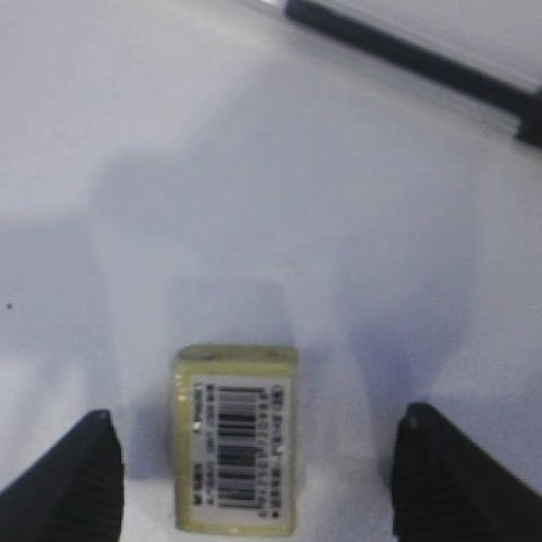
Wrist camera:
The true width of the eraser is 2.2 cm.
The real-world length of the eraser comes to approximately 3.4 cm.
